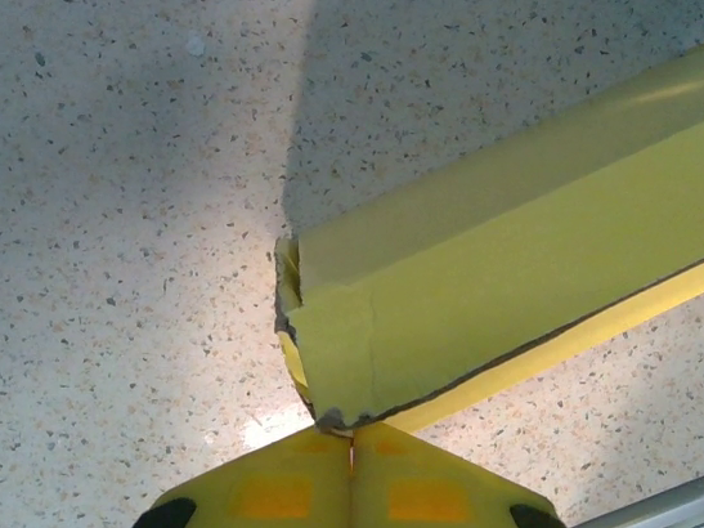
How far from the surface at (406,142) is the surface at (426,99) (cm)? Return JSON. -> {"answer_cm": 2.1}
How far is the surface at (512,389) from the surface at (541,300) (cm)? Return JSON. -> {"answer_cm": 17.4}
From the camera's point of view, is the surface at (426,99) more than 16 cm away? Return JSON. -> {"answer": true}
Which sits closer to the camera, the surface at (541,300) or the surface at (572,74), in this frame? Return JSON. -> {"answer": "surface at (541,300)"}
